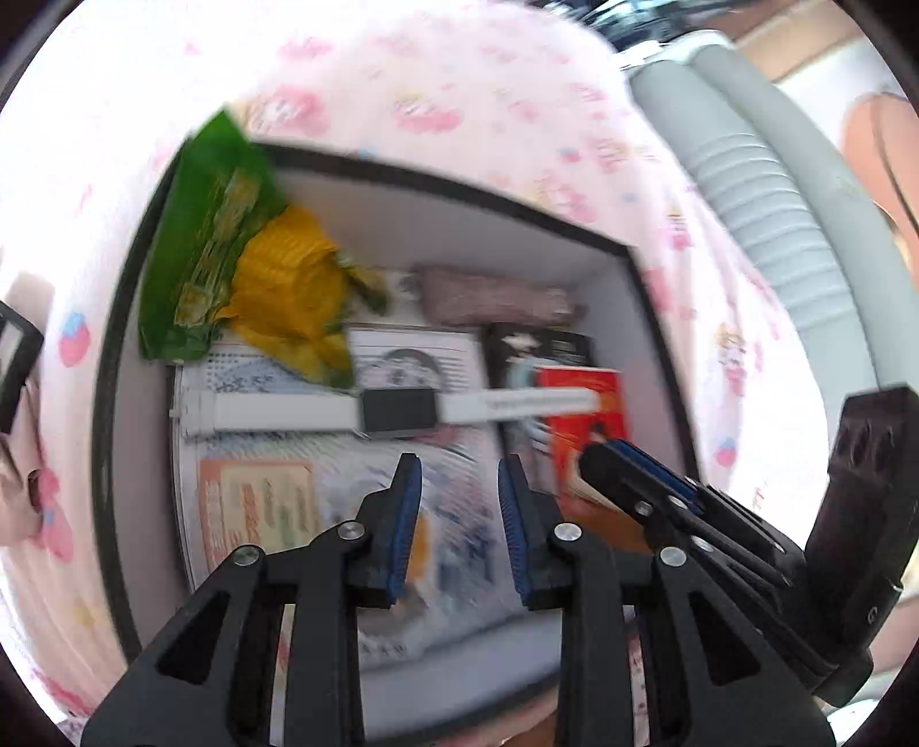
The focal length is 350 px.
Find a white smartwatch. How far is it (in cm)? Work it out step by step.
Location: (397, 409)
Edges: (389, 388), (389, 437)
Size in the image = 437 − 388 = 49 px
Real size ≈ 2.4 cm
Depth = focal length × real size ÷ size in the image = 350 × 2.4 ÷ 49 = 17.1 cm
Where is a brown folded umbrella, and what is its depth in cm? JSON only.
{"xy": [493, 296], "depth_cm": 23.2}
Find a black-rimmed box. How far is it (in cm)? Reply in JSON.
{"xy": [433, 182], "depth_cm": 15.6}
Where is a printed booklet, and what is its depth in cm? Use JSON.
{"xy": [258, 506], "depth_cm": 12.7}
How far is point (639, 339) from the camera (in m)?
0.238
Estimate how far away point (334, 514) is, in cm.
14.2
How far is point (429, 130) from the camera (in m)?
0.302
